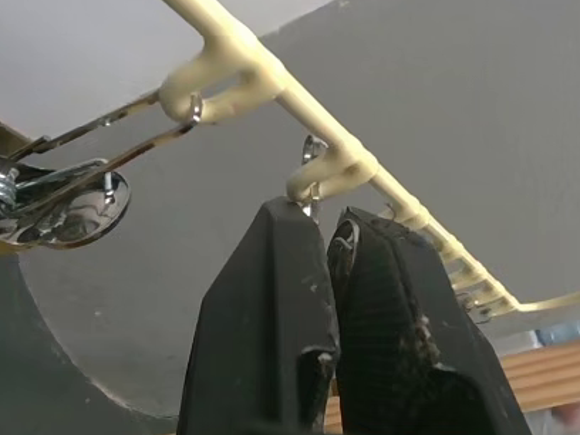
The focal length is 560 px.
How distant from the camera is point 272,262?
7.3 centimetres

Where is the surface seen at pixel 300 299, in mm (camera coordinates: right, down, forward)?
(1, 10, 68)

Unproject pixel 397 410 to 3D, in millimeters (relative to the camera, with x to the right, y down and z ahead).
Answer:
(12, 22, 66)

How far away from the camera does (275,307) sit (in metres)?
0.067

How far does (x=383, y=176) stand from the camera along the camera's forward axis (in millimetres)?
126

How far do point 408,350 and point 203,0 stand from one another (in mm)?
57

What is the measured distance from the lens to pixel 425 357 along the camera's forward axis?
0.065 metres

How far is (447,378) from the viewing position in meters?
0.065

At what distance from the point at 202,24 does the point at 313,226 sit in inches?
1.39

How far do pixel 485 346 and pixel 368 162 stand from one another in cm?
5.1

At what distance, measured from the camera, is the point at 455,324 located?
0.232 feet

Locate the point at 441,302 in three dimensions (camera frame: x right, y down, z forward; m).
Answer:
(0.019, 0.011, 0.073)

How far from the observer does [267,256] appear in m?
0.075

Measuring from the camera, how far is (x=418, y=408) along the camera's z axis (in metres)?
0.065

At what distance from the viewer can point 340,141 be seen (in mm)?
109
